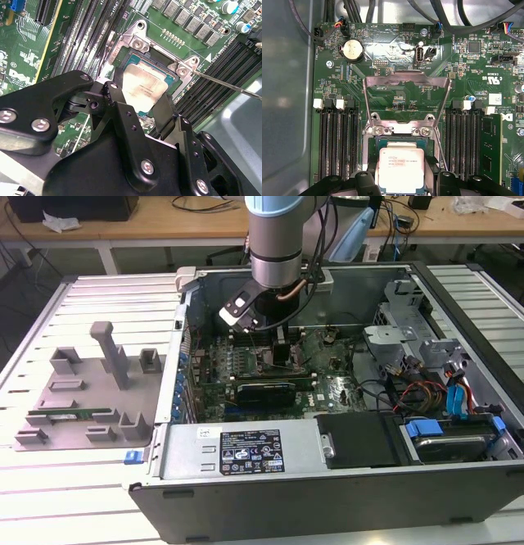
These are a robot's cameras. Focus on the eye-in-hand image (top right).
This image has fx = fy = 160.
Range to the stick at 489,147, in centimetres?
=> 14.3cm.
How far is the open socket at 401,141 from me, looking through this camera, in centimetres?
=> 15.7cm.
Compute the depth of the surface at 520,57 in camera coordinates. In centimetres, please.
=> 16.6cm.
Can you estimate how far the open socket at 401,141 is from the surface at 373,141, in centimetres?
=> 2.8cm.
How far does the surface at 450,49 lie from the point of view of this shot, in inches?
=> 6.5in.
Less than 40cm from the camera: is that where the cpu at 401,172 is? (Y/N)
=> Y.
